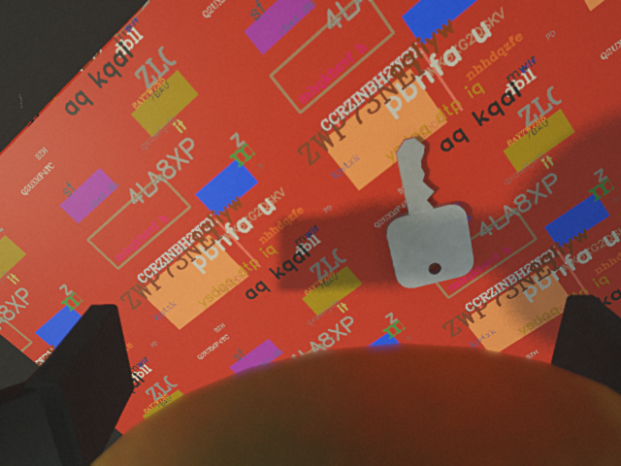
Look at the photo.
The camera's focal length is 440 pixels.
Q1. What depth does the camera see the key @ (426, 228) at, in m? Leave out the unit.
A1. 0.132

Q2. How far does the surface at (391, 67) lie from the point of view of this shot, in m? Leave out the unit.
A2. 0.119

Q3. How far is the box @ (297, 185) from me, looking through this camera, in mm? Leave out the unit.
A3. 130

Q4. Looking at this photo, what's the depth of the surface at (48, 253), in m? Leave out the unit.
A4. 0.137

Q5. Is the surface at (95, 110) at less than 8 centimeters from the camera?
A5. no

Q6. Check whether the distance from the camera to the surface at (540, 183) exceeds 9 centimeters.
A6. yes

